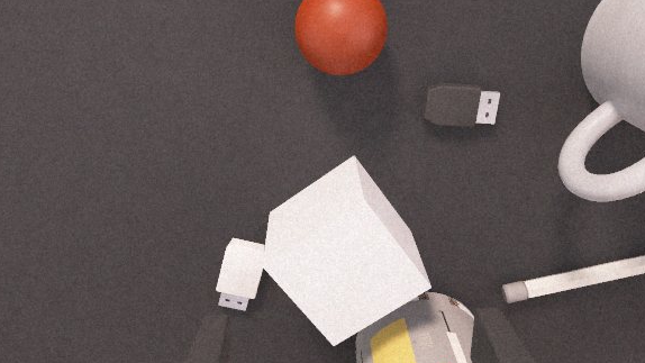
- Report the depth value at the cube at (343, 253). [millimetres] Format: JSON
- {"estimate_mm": 223}
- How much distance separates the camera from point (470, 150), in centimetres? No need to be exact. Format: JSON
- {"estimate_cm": 26}
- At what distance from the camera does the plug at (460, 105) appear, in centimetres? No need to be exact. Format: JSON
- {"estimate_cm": 24}
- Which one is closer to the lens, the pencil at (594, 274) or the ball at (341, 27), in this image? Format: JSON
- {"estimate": "ball"}
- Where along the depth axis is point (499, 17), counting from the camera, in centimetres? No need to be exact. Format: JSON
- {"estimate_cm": 24}
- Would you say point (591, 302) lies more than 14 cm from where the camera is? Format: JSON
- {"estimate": true}
